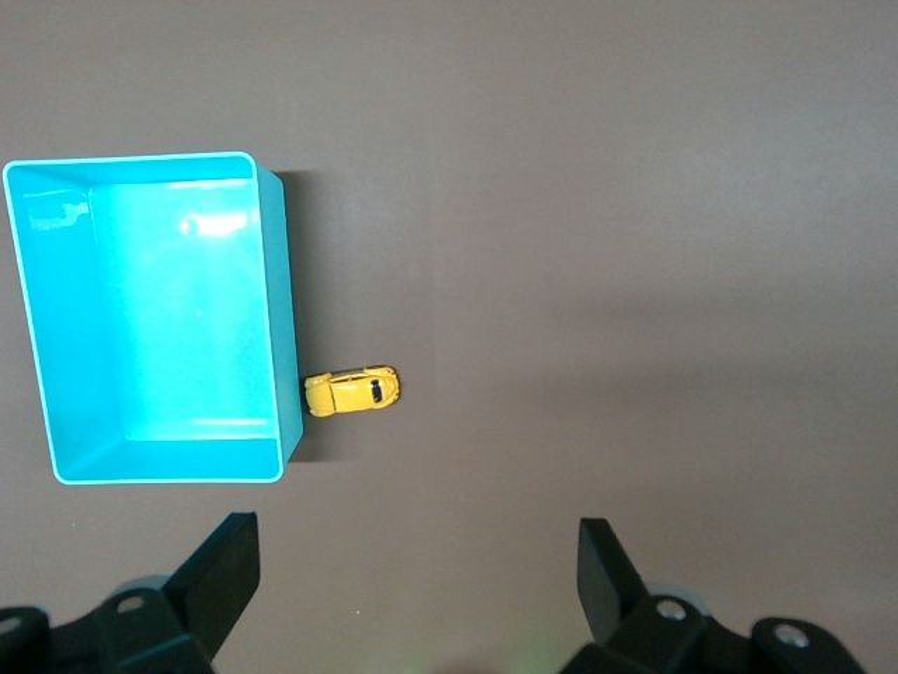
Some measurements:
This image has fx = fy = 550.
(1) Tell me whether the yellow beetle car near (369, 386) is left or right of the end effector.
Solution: Easy: left.
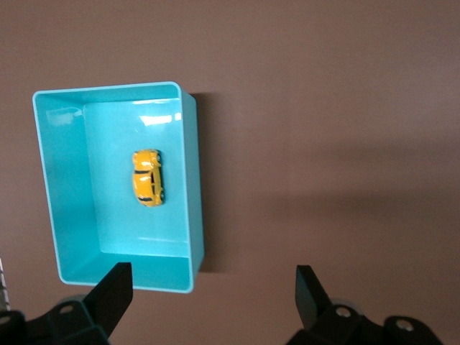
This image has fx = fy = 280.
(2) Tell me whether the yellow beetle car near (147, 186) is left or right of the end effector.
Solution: Easy: left.
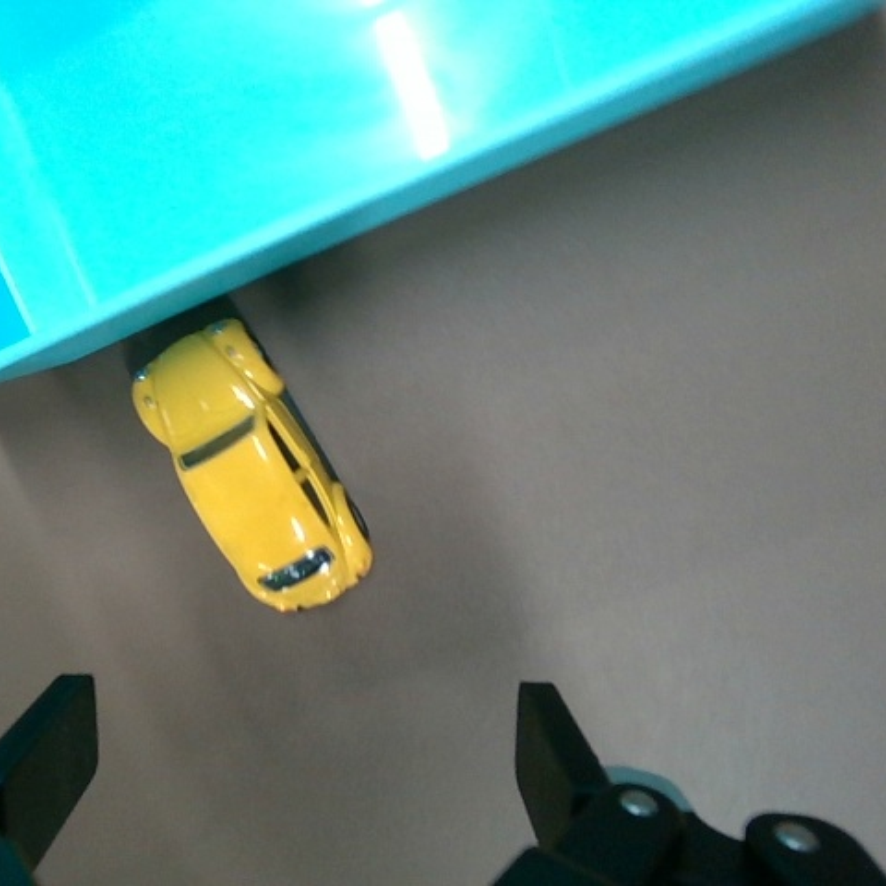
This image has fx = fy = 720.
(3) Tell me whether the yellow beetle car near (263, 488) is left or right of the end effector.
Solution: Easy: left.
